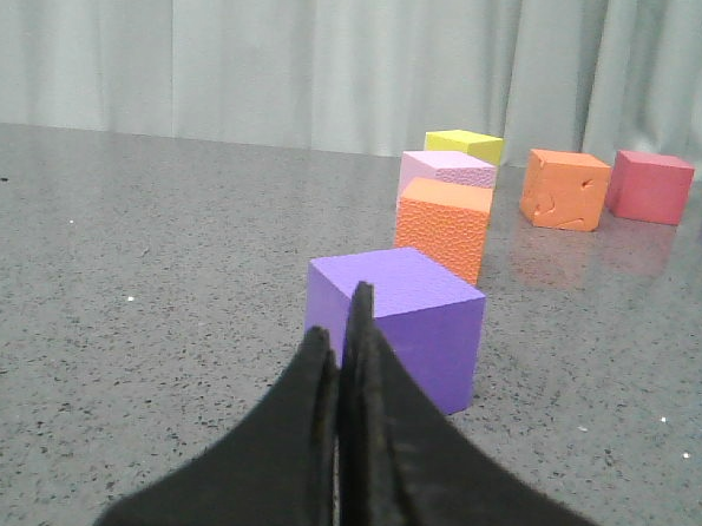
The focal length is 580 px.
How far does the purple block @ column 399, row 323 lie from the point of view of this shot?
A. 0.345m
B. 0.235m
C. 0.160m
B
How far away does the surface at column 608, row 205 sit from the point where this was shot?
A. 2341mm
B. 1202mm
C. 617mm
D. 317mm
C
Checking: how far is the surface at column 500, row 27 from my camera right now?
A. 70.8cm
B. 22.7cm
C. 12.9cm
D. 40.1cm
A
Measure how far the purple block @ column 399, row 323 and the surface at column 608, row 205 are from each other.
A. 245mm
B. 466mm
B
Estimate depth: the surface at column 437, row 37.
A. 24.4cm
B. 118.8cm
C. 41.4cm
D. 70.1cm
D
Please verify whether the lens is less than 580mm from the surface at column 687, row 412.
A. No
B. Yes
B
